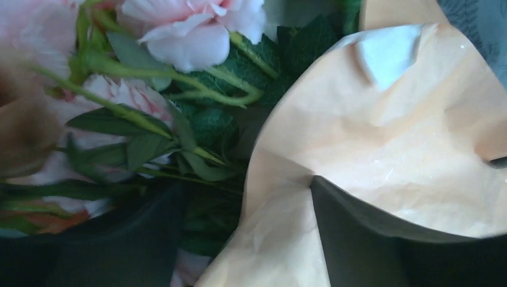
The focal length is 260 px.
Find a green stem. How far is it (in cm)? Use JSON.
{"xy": [237, 38], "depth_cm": 10.9}
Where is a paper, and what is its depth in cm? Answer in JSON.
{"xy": [400, 142], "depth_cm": 15.1}
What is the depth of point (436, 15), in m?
0.15
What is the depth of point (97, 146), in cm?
10.3
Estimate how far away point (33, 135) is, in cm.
9.4
